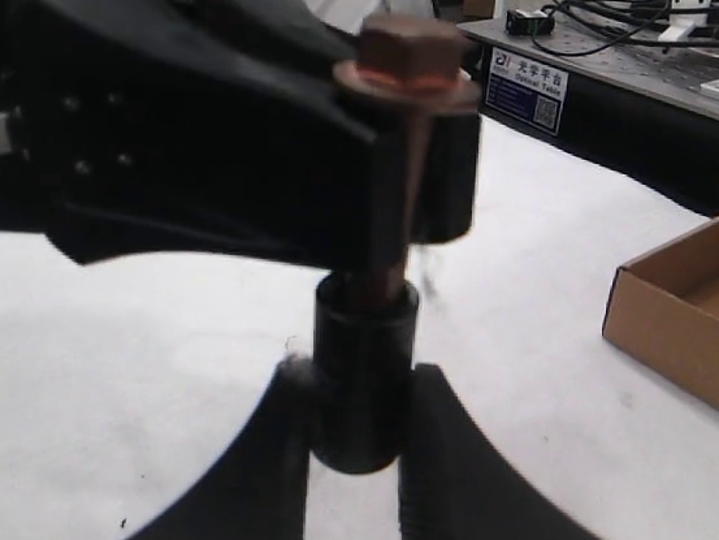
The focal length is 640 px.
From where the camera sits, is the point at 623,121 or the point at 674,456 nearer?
the point at 674,456

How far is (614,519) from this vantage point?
0.270 metres

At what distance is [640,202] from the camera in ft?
1.608

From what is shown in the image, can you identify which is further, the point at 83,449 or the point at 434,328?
the point at 434,328

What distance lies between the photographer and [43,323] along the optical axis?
0.377 m

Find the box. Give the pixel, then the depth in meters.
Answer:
(684, 327), 0.317 meters

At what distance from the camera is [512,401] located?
1.062 ft

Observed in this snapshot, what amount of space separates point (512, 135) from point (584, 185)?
0.373ft

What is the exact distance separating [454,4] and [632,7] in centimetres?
269.2

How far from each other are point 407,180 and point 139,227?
0.051 metres

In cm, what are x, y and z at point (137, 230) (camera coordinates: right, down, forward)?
(-3.9, -0.7, 11.1)

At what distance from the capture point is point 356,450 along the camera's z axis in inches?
4.43

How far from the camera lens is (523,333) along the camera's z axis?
0.367 metres

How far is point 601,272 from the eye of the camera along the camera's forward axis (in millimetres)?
416

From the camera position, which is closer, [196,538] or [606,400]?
[196,538]

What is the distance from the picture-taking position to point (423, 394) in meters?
0.106

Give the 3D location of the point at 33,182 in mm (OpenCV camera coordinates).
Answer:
(-60, -16, 117)

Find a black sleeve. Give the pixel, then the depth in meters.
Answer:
[364, 372], 0.105 meters
